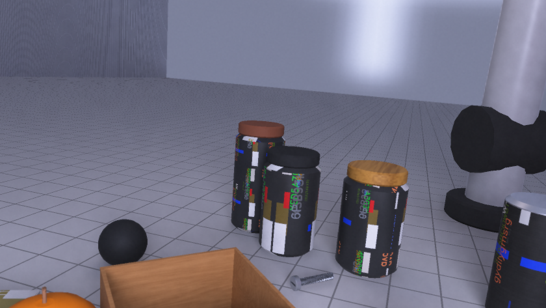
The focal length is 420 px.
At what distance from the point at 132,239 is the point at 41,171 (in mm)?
463

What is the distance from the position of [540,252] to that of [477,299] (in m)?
0.105

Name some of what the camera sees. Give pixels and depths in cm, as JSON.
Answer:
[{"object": "bolt", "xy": [308, 280], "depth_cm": 43.9}, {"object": "ball", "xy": [122, 242], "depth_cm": 43.6}, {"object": "jar", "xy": [372, 218], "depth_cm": 45.5}]

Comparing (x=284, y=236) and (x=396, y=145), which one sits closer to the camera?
(x=284, y=236)

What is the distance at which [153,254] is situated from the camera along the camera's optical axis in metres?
0.494

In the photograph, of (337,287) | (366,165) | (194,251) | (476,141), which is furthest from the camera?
(476,141)

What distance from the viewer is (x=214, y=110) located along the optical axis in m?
2.061

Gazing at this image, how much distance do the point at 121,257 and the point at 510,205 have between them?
38.5 centimetres

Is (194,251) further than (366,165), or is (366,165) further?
(194,251)

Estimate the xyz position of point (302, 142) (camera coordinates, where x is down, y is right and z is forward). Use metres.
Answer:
(-0.035, 0.094, 1.325)

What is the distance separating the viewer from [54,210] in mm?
610

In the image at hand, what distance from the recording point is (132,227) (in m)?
0.450

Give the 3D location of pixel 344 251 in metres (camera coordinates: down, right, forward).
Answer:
(0.111, 0.082, 0.479)

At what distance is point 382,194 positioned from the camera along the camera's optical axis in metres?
0.448

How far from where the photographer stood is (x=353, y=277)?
1.554 feet

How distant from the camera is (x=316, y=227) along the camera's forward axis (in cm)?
61.6

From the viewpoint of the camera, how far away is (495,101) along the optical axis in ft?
2.128

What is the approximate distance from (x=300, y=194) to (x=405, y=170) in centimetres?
12.1
